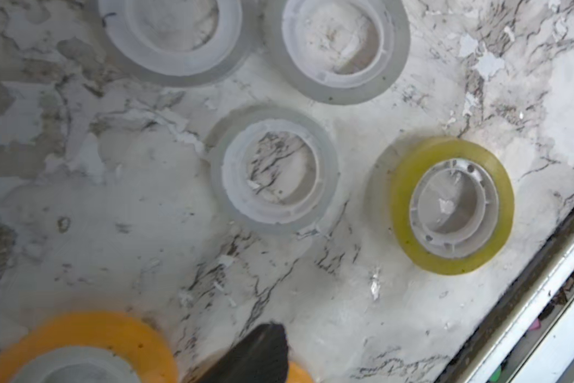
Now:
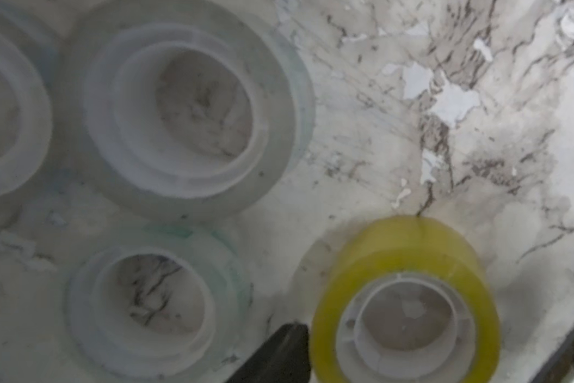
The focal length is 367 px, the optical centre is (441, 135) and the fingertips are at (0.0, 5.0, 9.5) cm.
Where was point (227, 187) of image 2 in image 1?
[361, 83]
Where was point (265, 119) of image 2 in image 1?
[390, 45]
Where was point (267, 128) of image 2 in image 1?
[390, 51]
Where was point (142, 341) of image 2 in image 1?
[260, 201]
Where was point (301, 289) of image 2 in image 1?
[372, 181]
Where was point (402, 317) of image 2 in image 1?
[438, 211]
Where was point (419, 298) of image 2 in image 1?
[452, 199]
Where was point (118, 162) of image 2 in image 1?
[294, 58]
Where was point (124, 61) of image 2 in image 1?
out of view
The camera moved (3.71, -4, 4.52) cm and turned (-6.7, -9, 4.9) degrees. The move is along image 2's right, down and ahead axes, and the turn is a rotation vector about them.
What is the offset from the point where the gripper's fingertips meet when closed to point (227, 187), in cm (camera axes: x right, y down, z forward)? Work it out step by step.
Same point in image 1: (361, 83)
Lens distortion: small
Without the rotation = (361, 83) rotated by (6.7, 9, -4.9) degrees = (413, 45)
Disparity in x = 413 - 227 = 186 px
Pixels from centre = 413 - 441 = -28 px
Depth = (focal length × move right - pixels from centre × move ahead) / disparity = (367 × 3.71 - (-28) × 4.52) / 186 = (1361.57 - (-126.56)) / 186 = 1488.13 / 186 = 8.0 cm
Right of the camera = (x - centre x) × depth / focal length = (227 - 441) × 8.0 / 367 = -4.7 cm
Down from the camera = (y - centre y) × depth / focal length = (187 - 135) × 8.0 / 367 = 1.1 cm
From the fingertips = (right, down, depth) - fingertips = (-4.7, 1.1, 8.0) - (0.0, 5.0, 9.5) = (-4.7, -3.9, -1.5) cm
Between the fingers? no
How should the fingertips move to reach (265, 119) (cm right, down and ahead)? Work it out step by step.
Same point in image 1: (390, 45)
Lens distortion: small
Without the rotation = (390, 45) rotated by (6.7, 9, -4.9) degrees = (438, 2)
Disparity in x = 438 - 265 = 173 px
Pixels from centre = 438 - 441 = -3 px
Depth = (focal length × move right - pixels from centre × move ahead) / disparity = (367 × 3.71 - (-3) × 4.52) / 173 = (1361.57 - (-13.56)) / 173 = 1375.13 / 173 = 7.9 cm
Right of the camera = (x - centre x) × depth / focal length = (265 - 441) × 7.9 / 367 = -3.8 cm
Down from the camera = (y - centre y) × depth / focal length = (119 - 135) × 7.9 / 367 = -0.3 cm
From the fingertips = (right, down, depth) - fingertips = (-3.8, -0.3, 7.9) - (0.0, 5.0, 9.5) = (-3.8, -5.3, -1.6) cm
Between the fingers? no
